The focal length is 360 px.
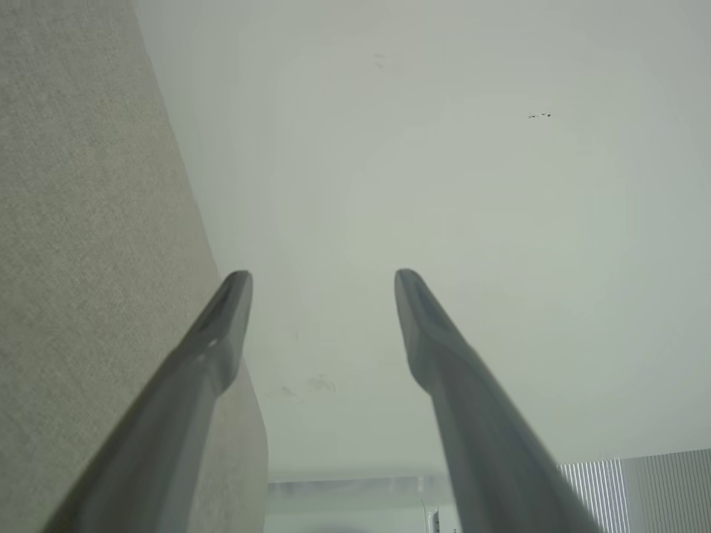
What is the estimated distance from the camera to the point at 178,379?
69 millimetres

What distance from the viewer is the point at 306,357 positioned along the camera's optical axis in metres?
0.860

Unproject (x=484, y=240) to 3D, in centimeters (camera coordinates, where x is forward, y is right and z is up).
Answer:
(70.5, 24.4, 4.9)

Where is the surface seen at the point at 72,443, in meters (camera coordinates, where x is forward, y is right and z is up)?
(0.189, -0.156, -0.098)

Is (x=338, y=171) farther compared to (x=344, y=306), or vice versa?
(x=344, y=306)

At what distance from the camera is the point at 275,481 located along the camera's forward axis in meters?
1.212

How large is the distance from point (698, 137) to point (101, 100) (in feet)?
2.804

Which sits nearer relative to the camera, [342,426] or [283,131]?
[283,131]

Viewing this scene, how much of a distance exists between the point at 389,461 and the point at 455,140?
102.2 cm

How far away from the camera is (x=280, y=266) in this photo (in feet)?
2.288

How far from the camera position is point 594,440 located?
1141mm

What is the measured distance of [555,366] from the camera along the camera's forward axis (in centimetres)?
95.3

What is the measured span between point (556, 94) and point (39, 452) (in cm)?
70.1

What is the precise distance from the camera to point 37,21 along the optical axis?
177 millimetres

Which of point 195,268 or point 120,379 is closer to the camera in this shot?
point 120,379

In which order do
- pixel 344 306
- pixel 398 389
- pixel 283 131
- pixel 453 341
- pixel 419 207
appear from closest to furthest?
pixel 453 341 → pixel 283 131 → pixel 419 207 → pixel 344 306 → pixel 398 389

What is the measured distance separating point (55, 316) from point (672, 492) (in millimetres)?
1584

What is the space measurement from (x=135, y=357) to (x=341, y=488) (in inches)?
50.60

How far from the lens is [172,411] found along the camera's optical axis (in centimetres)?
6.4

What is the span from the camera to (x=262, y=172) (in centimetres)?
58.2

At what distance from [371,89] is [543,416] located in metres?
0.995

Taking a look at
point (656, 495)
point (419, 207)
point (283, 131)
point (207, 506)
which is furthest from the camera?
point (656, 495)

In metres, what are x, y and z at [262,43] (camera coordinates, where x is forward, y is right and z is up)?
(0.475, -0.127, 0.305)
